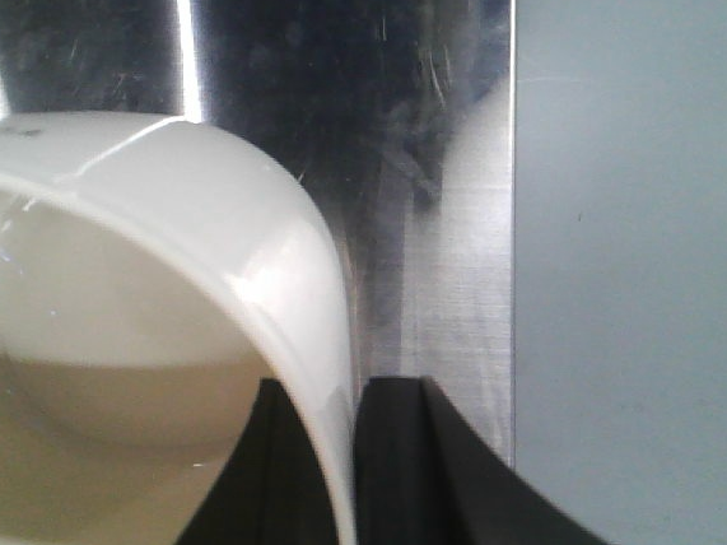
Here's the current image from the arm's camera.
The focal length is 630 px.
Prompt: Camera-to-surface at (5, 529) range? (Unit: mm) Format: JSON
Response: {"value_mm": 155}

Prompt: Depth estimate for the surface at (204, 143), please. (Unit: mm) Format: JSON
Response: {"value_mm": 114}

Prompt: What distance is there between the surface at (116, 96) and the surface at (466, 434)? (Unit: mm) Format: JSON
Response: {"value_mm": 222}

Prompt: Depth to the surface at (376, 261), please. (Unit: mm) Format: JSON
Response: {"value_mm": 256}

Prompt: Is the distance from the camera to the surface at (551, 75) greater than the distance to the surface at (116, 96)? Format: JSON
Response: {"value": true}

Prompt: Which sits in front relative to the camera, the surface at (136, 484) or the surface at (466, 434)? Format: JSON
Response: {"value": "surface at (466, 434)"}

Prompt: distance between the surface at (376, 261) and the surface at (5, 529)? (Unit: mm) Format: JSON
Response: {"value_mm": 153}

